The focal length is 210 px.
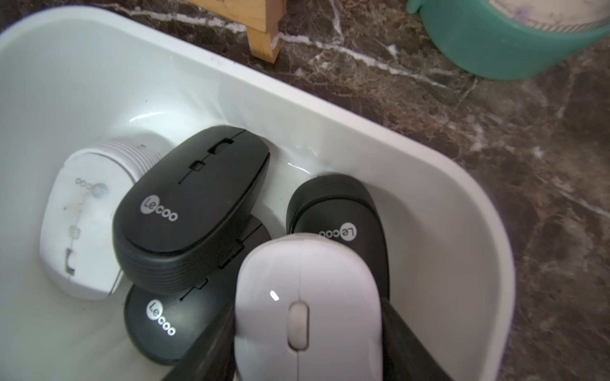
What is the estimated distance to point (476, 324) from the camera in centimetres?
8.8

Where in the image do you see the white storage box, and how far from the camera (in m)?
(363, 132), 0.089 m

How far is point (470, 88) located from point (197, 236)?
205mm

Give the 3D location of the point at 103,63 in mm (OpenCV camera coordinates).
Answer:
(-107, -64, 114)

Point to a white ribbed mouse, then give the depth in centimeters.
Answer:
(78, 224), 12.3 centimeters

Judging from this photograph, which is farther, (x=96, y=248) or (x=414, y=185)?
(x=96, y=248)

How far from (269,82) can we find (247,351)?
0.10 m

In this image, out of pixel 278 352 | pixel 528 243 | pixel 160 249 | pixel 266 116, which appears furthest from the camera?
pixel 528 243

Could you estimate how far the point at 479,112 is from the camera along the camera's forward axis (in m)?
0.16

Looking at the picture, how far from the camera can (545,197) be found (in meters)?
0.15

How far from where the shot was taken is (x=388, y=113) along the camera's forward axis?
0.519 feet

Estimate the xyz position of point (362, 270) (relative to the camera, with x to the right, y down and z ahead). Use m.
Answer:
(0.022, 0.027, 0.078)

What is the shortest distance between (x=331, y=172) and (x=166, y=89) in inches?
4.52

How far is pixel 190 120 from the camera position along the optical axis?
0.15 meters

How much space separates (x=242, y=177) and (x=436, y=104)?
0.15 metres

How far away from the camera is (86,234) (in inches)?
4.87

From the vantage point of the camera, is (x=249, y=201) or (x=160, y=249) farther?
(x=249, y=201)

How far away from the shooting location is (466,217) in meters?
0.09

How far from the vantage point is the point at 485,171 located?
0.15m

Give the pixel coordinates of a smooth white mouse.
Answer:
(306,264)
